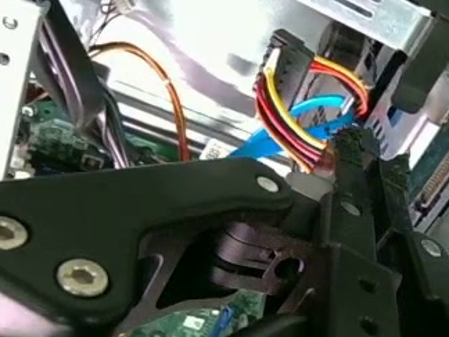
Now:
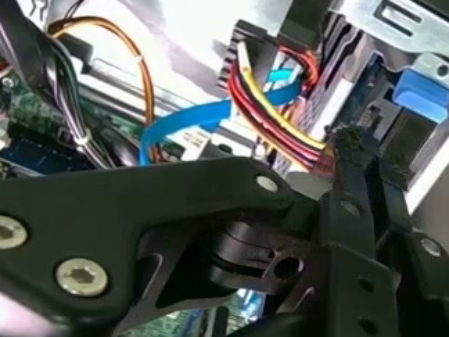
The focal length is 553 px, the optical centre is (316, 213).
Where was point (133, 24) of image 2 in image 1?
[156, 46]
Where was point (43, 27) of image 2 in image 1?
hidden
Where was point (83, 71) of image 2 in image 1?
hidden
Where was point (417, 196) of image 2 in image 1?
out of view
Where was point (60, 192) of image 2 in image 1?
on the gripper
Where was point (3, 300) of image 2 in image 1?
on the gripper
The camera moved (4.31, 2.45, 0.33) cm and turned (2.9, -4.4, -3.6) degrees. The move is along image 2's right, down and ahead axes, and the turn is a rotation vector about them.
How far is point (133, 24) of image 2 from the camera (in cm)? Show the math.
In image 1: (156, 46)
Lens distortion: small
Without the rotation = (156, 46) rotated by (-2.9, 4.4, 3.6) degrees = (212, 71)
Shift in x = 212 - 133 = 79 px
Pixels from centre = 212 - 316 = -104 px
Depth = (focal length × move right - pixels from centre × move ahead) / shift = (553 × 4.31 - (-104) × 0.33) / 79 = (2383.43 - (-34.32)) / 79 = 2417.75 / 79 = 30.6 cm
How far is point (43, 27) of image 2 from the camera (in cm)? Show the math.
In image 1: hidden, so can't triangulate
Depth by eye ≈ 25.1 cm
